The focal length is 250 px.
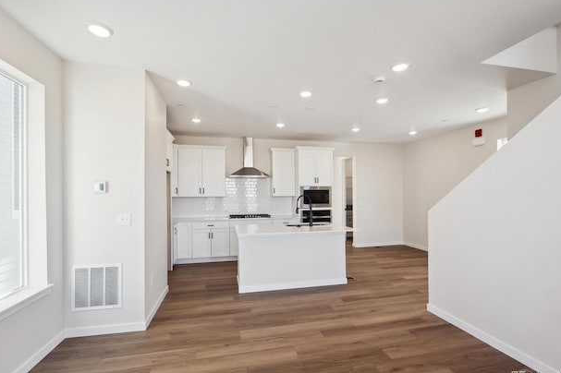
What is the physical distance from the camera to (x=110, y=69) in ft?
8.08

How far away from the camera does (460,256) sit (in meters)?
2.60

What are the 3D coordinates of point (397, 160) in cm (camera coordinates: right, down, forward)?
(309, -70, 678)

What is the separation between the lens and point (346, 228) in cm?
390

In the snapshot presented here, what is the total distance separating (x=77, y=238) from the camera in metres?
2.39

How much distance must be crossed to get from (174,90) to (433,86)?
3.13m

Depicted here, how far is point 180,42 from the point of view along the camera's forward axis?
81.5 inches

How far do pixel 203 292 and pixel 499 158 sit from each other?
3.68 meters

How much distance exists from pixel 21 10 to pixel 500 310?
431 centimetres

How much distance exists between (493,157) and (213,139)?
16.0 feet

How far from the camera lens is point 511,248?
2122 millimetres

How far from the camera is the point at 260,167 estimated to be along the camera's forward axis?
19.3 ft

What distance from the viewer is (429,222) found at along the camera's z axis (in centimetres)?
306

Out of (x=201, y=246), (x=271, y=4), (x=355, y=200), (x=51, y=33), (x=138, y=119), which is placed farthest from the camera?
(x=355, y=200)

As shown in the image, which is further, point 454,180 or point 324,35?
point 454,180

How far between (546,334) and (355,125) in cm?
375

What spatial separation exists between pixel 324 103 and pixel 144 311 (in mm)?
3364

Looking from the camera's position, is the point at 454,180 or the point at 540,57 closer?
the point at 540,57

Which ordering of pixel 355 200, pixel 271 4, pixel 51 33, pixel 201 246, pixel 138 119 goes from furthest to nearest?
pixel 355 200 > pixel 201 246 > pixel 138 119 > pixel 51 33 > pixel 271 4

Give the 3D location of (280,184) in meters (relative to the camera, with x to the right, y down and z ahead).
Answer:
(-0.01, -0.05, 5.73)

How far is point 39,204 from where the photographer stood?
211cm

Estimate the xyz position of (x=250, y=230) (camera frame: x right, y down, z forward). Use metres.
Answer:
(-0.44, 0.64, 3.74)
